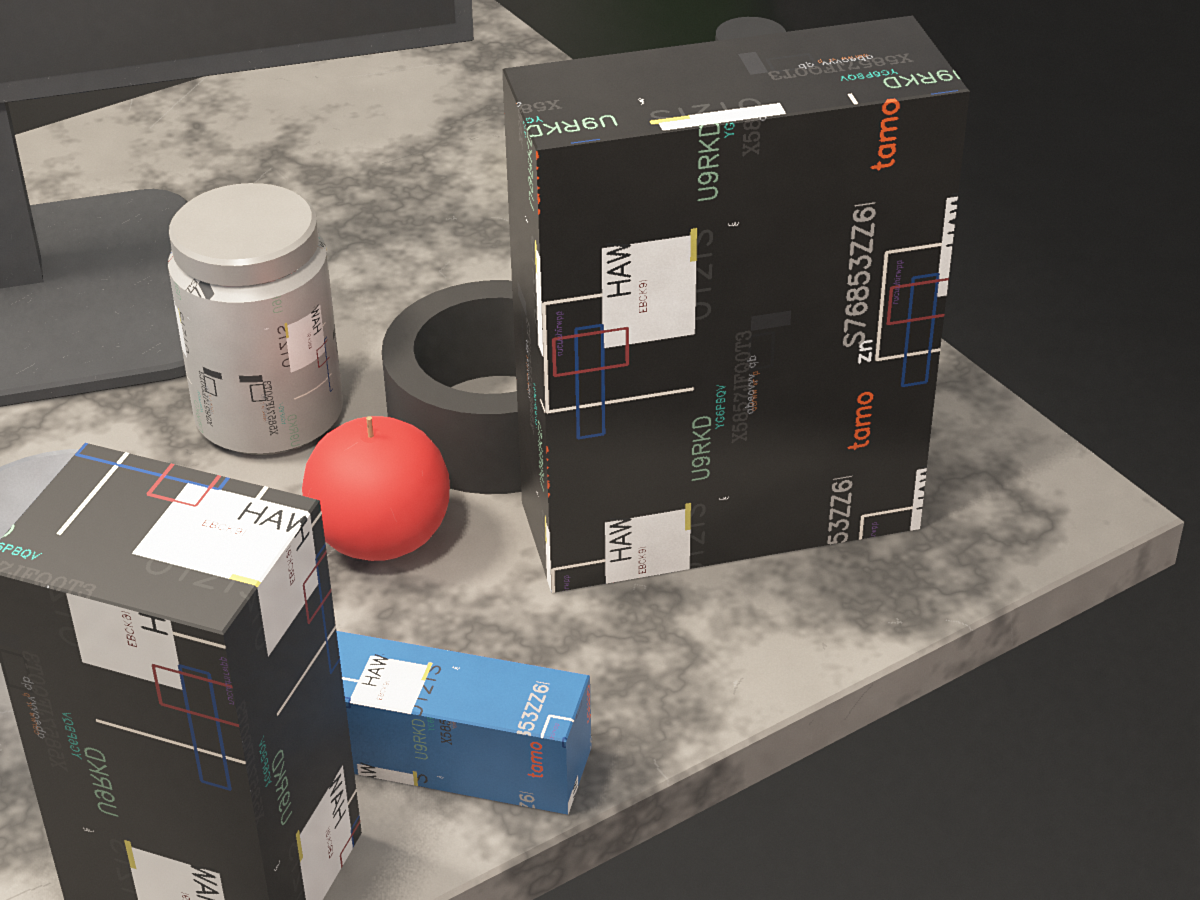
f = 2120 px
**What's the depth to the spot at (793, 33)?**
86.0 centimeters.

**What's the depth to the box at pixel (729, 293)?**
85.8 centimeters.

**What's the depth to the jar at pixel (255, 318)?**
95.9 centimeters.

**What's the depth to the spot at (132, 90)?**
298.6 centimeters.

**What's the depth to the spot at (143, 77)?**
104.4 centimeters.

